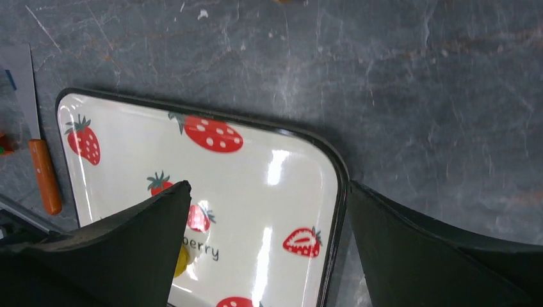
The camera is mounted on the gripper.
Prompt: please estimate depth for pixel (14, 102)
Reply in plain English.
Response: Looks like 39.8 cm.

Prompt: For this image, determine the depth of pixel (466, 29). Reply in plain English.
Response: About 16.4 cm from the camera.

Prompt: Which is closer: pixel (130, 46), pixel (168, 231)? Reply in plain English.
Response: It looks like pixel (168, 231) is nearer.

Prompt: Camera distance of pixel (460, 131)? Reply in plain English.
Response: About 18.0 cm from the camera.

